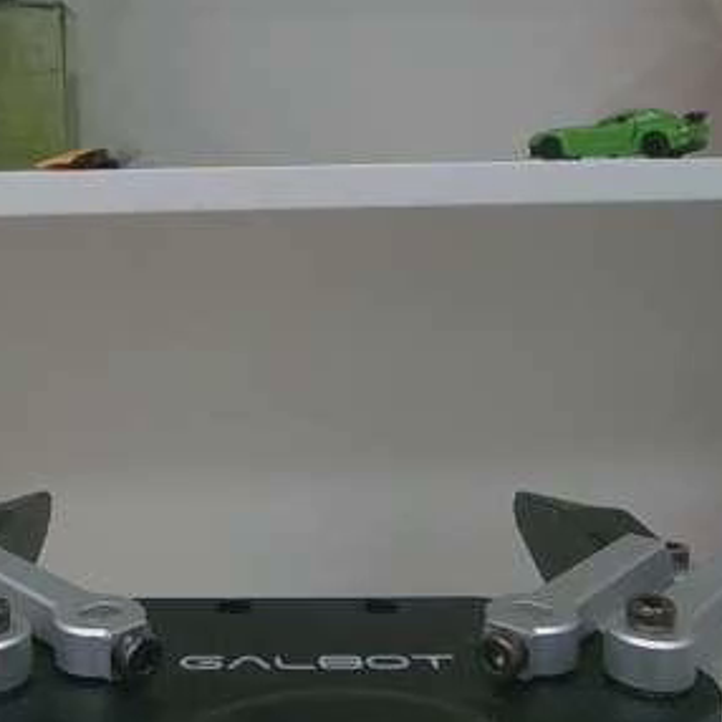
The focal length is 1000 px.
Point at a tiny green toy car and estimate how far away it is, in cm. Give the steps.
Pixel: (637, 132)
Opposite edges: (536, 133), (708, 133)
Apparent size = 708 - 536 = 172 px
Real size ~ 7.8 cm
Depth = focal length * real size / apparent size = 1000 * 7.8 / 172 = 45.3 cm
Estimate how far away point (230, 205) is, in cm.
41.8
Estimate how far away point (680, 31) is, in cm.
66.6
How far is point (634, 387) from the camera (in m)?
0.69
